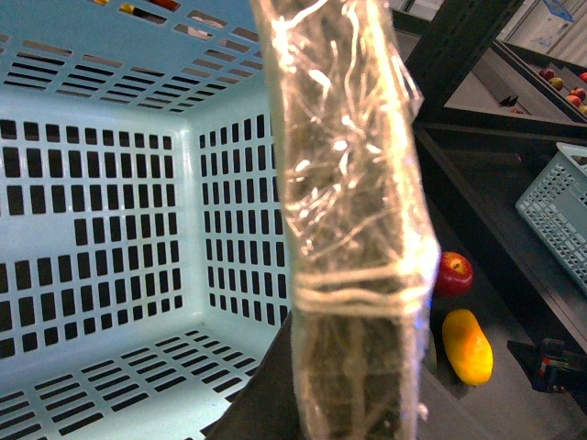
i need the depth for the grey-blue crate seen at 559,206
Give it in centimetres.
93.2 centimetres.
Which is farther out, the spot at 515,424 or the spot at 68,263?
The spot at 515,424.
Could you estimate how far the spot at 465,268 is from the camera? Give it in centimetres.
65.9 centimetres.
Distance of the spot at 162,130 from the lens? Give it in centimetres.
32.8 centimetres.
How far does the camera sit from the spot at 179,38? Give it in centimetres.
20.9 centimetres.
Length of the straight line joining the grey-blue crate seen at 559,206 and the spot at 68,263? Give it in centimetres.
108.1 centimetres.
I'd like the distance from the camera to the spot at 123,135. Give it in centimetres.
30.7 centimetres.
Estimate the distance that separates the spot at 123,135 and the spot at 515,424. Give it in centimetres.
67.6 centimetres.
